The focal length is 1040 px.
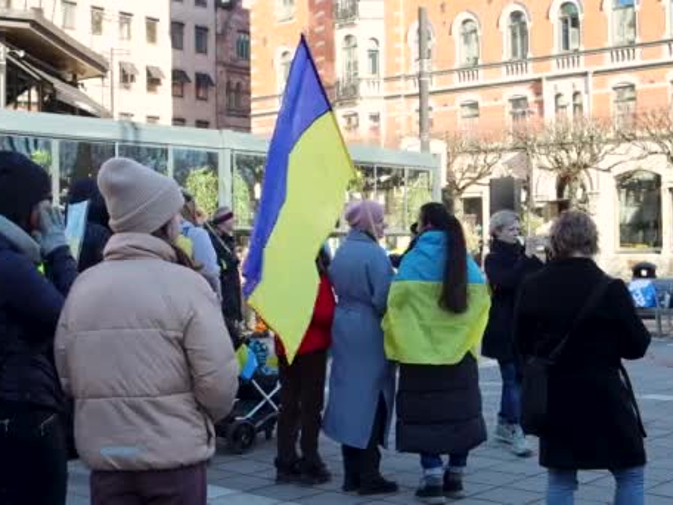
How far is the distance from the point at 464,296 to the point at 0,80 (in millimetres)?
15269

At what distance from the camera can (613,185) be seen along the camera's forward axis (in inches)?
1752

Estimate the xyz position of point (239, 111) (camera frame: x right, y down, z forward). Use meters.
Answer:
(-6.56, -9.56, 70.43)

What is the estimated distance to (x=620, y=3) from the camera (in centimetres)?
4457

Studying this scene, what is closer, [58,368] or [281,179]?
[58,368]

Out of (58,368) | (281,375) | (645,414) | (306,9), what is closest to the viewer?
(58,368)

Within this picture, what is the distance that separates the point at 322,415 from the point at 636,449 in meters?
3.28

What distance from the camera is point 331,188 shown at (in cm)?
633

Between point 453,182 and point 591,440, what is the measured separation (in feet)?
135

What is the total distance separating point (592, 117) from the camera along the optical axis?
4291 centimetres

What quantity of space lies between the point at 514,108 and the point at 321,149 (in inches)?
1666

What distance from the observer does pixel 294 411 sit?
7273 mm

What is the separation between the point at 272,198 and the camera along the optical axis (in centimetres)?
609

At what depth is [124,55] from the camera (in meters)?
61.7

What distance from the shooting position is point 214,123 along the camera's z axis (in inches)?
2685

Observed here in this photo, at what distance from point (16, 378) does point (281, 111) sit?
2.91 metres

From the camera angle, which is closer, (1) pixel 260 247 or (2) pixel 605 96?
(1) pixel 260 247

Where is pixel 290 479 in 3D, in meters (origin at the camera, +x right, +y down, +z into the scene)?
(-0.32, 1.58, 7.24)

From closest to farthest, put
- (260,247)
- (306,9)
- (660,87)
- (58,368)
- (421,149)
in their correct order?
1. (58,368)
2. (260,247)
3. (421,149)
4. (660,87)
5. (306,9)

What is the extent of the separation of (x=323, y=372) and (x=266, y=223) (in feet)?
5.33

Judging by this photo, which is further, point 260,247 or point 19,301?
point 260,247

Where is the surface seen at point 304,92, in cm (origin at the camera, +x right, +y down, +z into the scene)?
(-20, -99, 640)

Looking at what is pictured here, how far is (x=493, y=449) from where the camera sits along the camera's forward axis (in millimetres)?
8328
